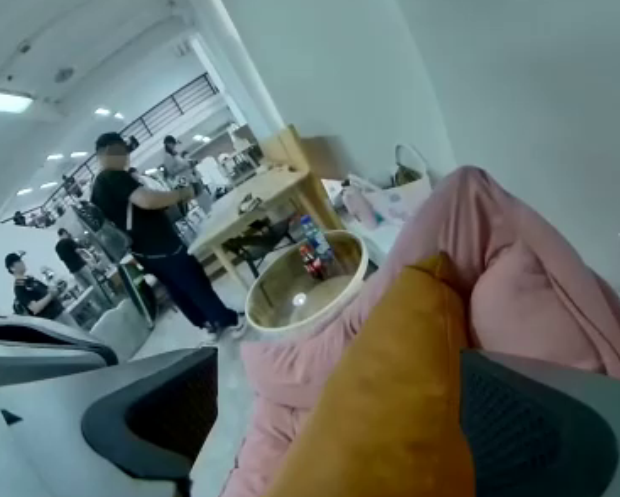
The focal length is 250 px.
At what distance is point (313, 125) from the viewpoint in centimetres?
148.8

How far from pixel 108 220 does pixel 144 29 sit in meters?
2.464

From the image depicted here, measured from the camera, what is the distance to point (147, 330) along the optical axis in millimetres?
2608

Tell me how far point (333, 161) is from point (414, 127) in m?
0.867

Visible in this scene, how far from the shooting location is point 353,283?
2.940 ft

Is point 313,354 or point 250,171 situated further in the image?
point 250,171

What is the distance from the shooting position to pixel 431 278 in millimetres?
245

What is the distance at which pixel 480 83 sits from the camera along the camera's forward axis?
0.351 meters

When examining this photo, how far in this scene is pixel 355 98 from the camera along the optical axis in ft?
2.983

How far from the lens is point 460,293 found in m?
0.240

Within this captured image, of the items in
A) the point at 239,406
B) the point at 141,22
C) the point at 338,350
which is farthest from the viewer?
the point at 141,22

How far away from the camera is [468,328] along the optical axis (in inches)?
7.69

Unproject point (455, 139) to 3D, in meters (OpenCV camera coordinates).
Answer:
(0.331, -0.249, 0.496)

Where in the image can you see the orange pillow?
(375, 469)

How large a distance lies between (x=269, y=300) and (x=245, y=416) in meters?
0.645

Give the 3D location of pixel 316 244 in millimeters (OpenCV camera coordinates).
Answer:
(28, -17, 1074)

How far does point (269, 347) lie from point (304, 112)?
4.563ft

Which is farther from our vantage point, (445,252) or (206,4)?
(206,4)
